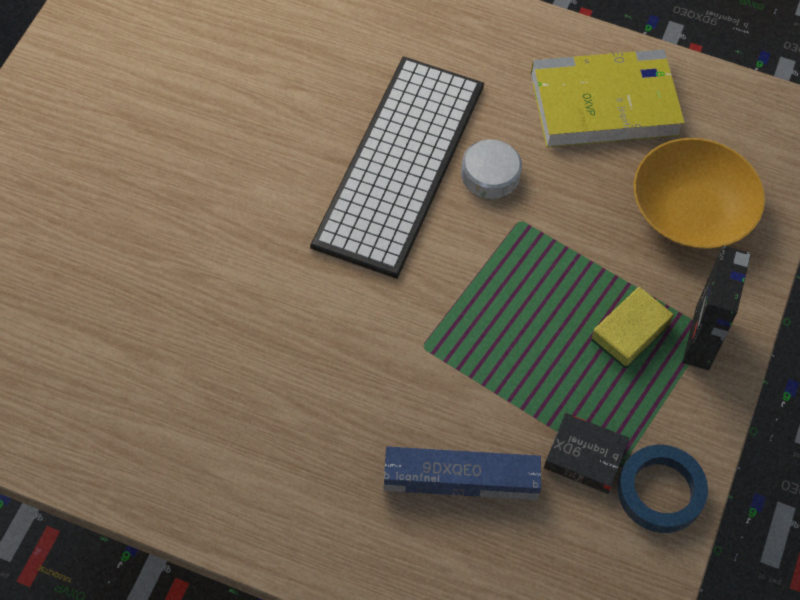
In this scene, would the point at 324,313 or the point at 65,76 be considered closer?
the point at 324,313

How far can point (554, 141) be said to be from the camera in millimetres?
2127

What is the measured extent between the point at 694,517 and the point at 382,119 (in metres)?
0.726

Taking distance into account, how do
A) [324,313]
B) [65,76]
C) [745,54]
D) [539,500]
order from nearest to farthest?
[539,500]
[324,313]
[65,76]
[745,54]

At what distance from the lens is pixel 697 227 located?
207.1 centimetres

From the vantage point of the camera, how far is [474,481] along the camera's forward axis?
1.833m

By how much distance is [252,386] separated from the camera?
193.0 centimetres

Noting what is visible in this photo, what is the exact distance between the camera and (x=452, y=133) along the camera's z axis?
83.49 inches

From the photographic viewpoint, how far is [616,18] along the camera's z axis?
10.783ft

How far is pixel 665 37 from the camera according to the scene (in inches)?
128.53

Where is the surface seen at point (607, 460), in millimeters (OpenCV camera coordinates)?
(264, 204, 1866)

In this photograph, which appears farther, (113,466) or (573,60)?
(573,60)

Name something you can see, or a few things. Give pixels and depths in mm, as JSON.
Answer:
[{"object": "box", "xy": [716, 307], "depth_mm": 1828}, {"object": "bowl", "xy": [699, 193], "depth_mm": 2100}]

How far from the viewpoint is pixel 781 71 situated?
3.229 m

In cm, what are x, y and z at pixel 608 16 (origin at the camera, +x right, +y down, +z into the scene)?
(46.8, -63.6, 328.9)

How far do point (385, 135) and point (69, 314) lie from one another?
0.516 meters

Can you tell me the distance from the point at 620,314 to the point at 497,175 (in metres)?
0.270

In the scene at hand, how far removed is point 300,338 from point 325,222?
0.179 m
